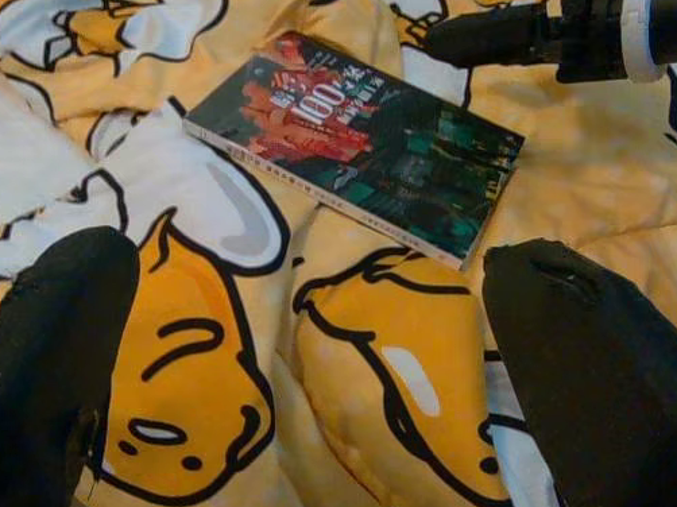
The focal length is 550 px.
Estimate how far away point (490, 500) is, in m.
0.24
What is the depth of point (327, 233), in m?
0.32
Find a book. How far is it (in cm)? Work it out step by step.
Location: (354, 140)
Edges: (227, 79), (496, 205)
Size in the image = sqrt((496 - 227)^2 + (205 - 79)^2) = 297 px
Physical size: about 19.9 cm
Depth = focal length * physical size / size in the image = 550 * 19.9 / 297 = 36.9 cm
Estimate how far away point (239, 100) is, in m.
0.38
